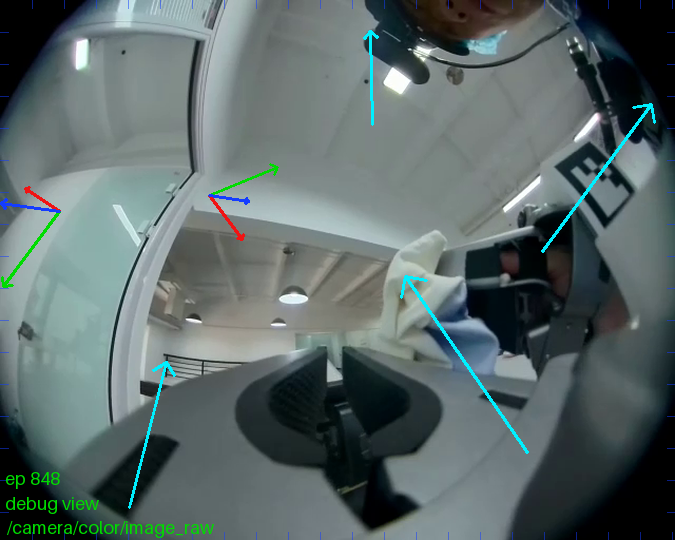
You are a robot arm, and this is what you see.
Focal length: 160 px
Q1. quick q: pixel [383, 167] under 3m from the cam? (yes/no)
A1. yes

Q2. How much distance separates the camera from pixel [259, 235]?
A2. 1.2m

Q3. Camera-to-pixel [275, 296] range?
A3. 5.5m

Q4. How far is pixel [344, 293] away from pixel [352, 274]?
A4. 1.2m

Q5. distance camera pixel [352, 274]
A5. 5.0m

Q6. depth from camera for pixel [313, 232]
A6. 1.3m

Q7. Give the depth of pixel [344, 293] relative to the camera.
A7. 5.9m

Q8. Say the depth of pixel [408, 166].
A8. 2.3m

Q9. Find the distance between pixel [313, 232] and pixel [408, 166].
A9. 2.3m

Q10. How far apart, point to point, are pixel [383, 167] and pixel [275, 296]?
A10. 5.1m

